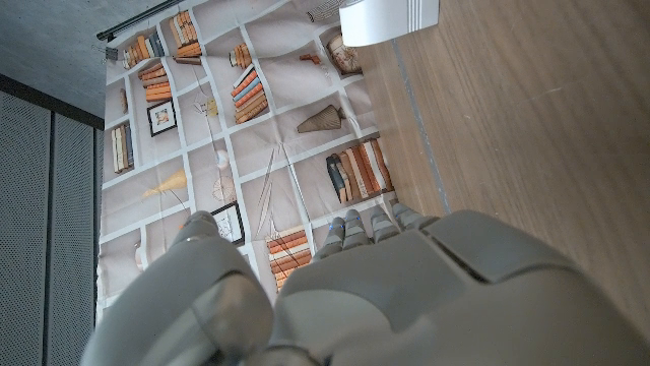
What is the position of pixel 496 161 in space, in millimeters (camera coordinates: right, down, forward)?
(142, -21, 182)

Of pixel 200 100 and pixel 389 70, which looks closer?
pixel 389 70

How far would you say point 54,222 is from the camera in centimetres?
107.9

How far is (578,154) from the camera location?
119 millimetres

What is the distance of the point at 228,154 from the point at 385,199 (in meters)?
0.448

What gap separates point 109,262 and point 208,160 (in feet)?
1.245

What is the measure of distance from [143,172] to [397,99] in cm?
74.0

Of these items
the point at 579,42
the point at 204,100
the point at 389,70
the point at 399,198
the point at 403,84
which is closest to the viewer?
the point at 579,42

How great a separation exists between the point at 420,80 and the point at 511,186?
0.167 m

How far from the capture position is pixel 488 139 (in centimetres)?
18.5

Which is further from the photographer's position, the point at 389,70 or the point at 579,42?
the point at 389,70

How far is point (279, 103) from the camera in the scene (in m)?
0.658

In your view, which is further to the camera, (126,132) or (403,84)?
(126,132)

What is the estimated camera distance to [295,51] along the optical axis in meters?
0.689

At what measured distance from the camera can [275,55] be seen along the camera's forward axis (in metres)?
0.696

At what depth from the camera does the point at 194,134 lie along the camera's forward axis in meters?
0.684

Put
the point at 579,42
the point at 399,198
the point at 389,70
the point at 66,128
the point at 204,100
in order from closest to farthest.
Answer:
the point at 579,42, the point at 389,70, the point at 399,198, the point at 204,100, the point at 66,128

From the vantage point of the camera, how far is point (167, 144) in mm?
696

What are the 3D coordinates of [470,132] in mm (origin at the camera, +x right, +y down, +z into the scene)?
(137, -47, 206)

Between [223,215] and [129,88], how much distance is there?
58.8cm

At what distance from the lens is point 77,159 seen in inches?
48.32

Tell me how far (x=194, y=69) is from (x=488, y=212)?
2.847 ft

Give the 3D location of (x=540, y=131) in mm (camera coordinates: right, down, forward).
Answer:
(134, -32, 137)
